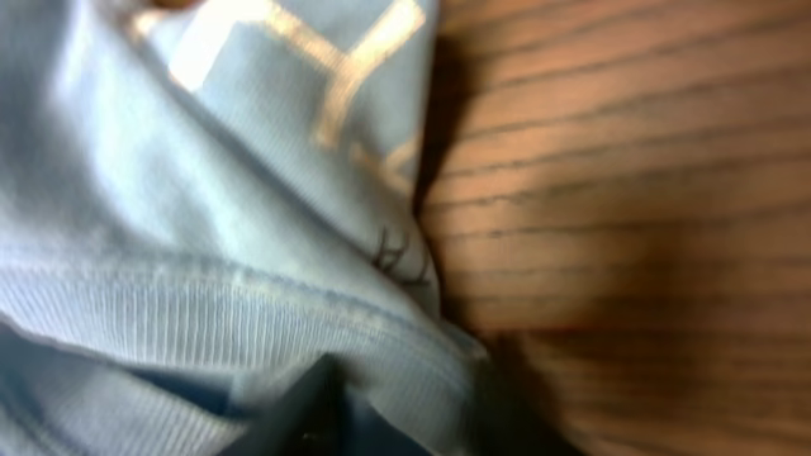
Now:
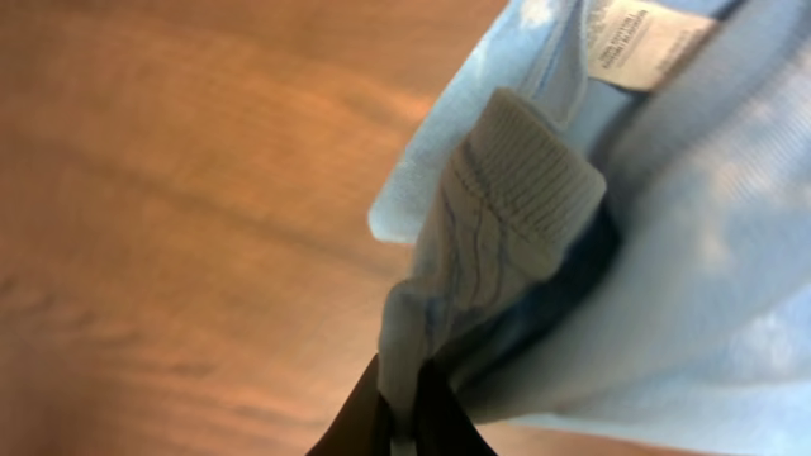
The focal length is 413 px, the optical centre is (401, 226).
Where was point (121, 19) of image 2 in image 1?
out of view
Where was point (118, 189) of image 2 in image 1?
out of view
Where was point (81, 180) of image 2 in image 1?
out of view
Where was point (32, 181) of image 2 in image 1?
out of view
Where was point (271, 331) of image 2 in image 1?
out of view
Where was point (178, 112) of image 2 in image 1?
out of view
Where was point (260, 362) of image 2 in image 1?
out of view
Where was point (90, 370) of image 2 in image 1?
out of view
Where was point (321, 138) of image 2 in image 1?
out of view
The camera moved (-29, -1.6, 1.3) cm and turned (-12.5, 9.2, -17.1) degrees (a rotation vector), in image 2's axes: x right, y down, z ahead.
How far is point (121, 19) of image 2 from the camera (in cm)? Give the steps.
Same point in image 1: out of view, so can't triangulate
Depth by eye ≈ 20.1 cm
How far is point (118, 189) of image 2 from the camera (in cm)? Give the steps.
Same point in image 1: out of view, so can't triangulate
Depth by eye ≈ 21.8 cm
